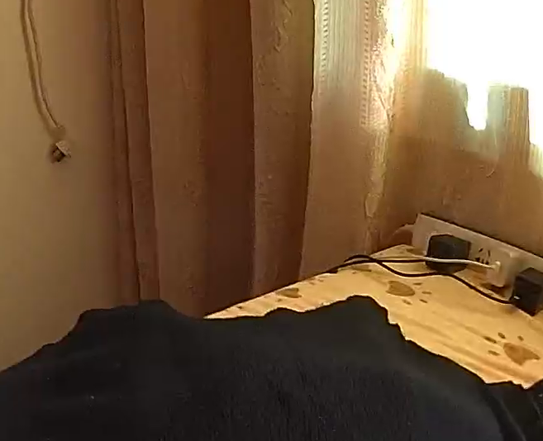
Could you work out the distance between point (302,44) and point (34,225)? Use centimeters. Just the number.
69.0
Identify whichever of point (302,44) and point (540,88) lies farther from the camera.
point (302,44)
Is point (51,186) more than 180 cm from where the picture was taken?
No.
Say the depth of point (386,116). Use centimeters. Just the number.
70.8
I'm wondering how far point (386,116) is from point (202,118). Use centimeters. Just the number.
38.7
